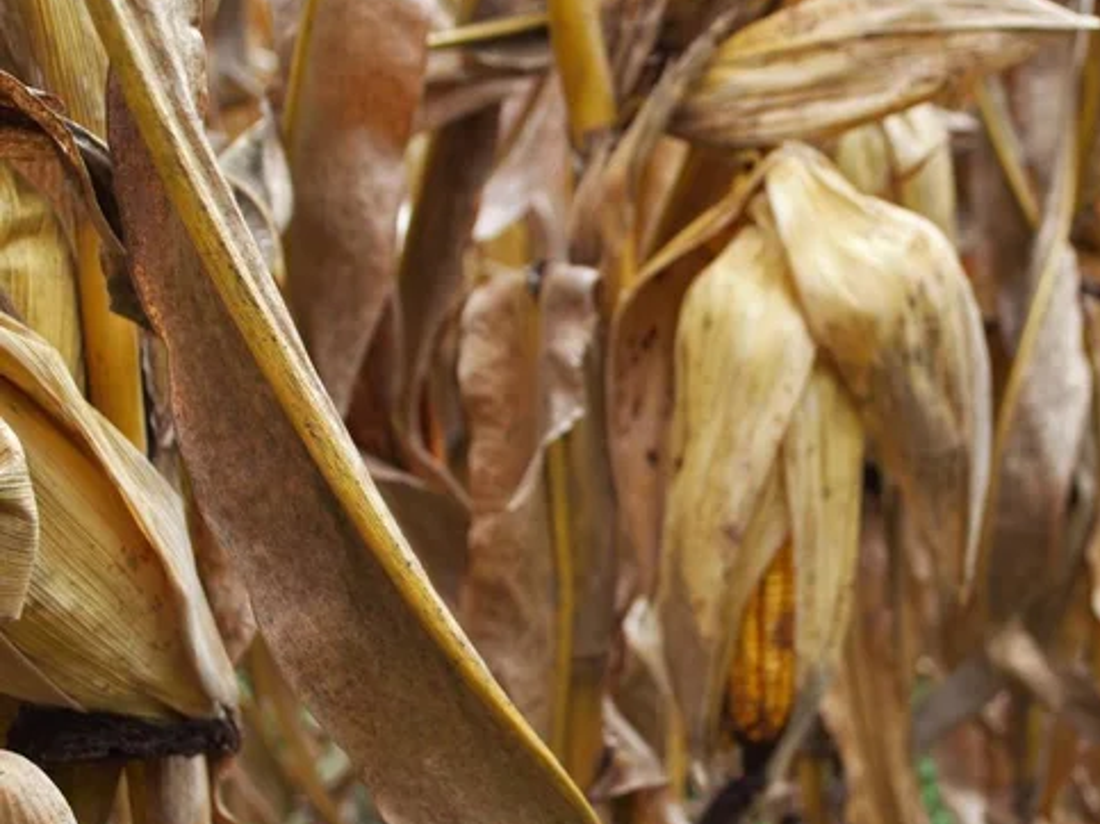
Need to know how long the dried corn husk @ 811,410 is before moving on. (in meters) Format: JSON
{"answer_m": 0.206}
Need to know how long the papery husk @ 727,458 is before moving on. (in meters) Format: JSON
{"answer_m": 0.187}
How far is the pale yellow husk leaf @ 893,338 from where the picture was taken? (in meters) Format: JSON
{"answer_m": 0.805}
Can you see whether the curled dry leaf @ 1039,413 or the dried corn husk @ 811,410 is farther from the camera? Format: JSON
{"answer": "curled dry leaf"}
